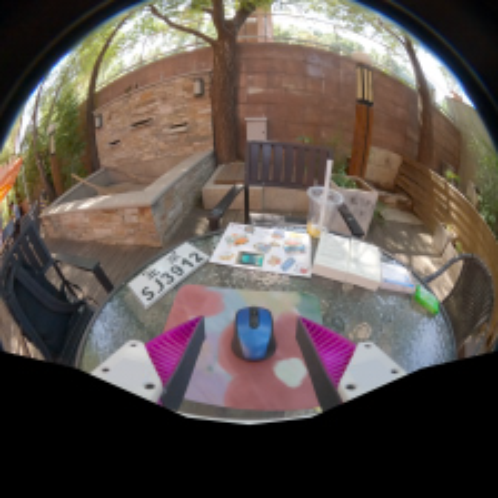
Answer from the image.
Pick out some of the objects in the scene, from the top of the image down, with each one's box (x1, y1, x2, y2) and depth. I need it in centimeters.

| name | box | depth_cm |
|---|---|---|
| wooden lamp post | [349, 64, 374, 178] | 142.9 |
| white box | [245, 118, 267, 140] | 250.1 |
| dark wooden chair | [207, 140, 365, 238] | 100.9 |
| clear plastic cup | [307, 187, 342, 238] | 42.1 |
| sticker sheet | [209, 222, 311, 278] | 43.1 |
| white license plate | [129, 242, 209, 309] | 37.2 |
| colorful mouse pad | [165, 285, 322, 411] | 21.5 |
| blue computer mouse | [231, 307, 276, 360] | 23.9 |

